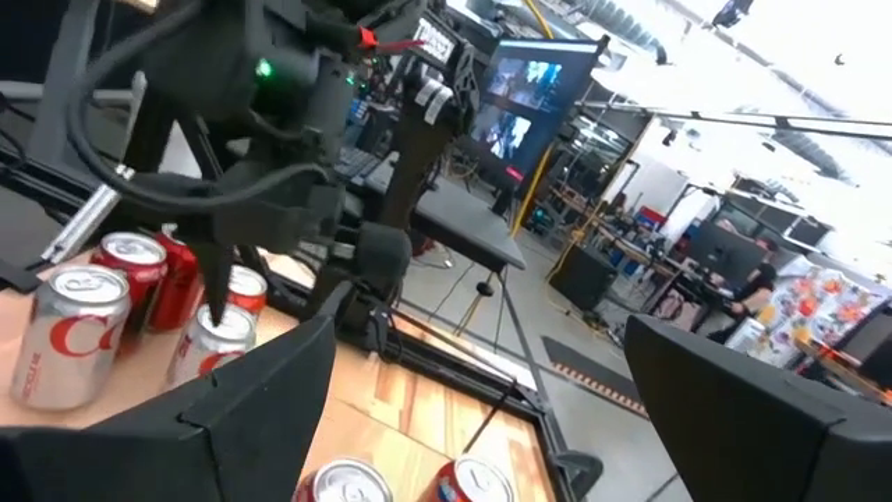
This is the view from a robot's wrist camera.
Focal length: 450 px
Which has less clearance from the photo's top edge, the red can at pixel (181, 286) or the cola can at pixel (344, 480)?
the red can

Would the left arm have the shorter reach to the red can at pixel (181, 286), if arms stood at the photo's left and right edges?
yes

If a scanner bar swept this photo starting at its right side, which would it pass over later, the cola can at pixel (344, 480) or the red can at pixel (181, 286)?
the red can

If the arm slides the cola can at pixel (344, 480) to the right in the image, does that move it away from or toward the red-and-silver can at pixel (81, 300)?
away from

